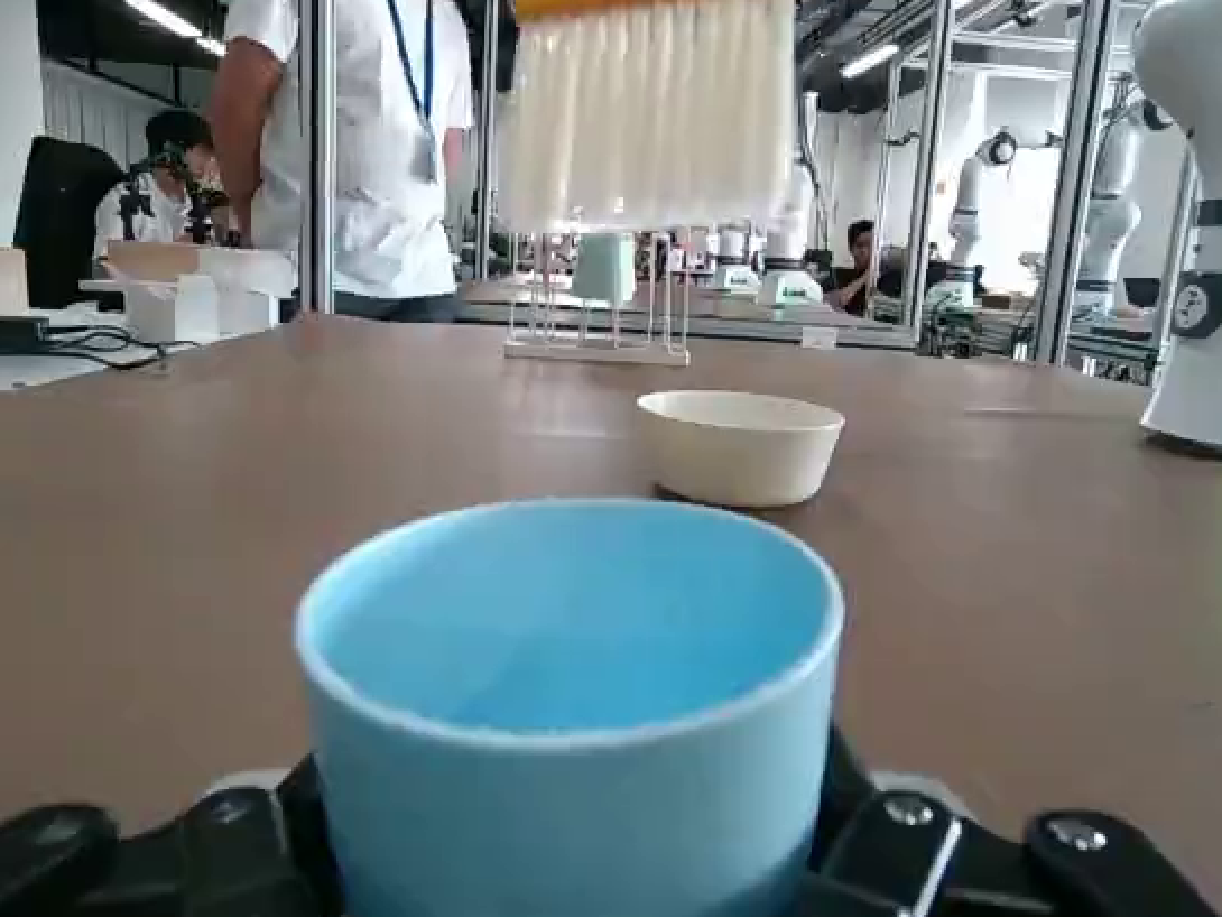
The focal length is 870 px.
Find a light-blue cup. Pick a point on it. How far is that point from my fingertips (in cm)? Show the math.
Where the fingertips would meet: pixel (599, 707), depth ~ 15.6 cm
Light-blue cup: pixel (568, 698), depth ~ 15.0 cm
Ahead = object depth - fingertip depth = 15.0 - 15.6 = -0.6 cm
Right of the fingertips ~ -0.5 cm
Down from the fingertips ~ -0.3 cm
Total distance = sqrt(ahead**2 + right**2 + down**2) = sqrt((-0.6)**2 + (-0.5)**2 + (-0.3)**2) = 0.8 cm
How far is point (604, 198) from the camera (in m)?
0.305
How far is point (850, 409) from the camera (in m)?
0.828
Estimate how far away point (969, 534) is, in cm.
44.9
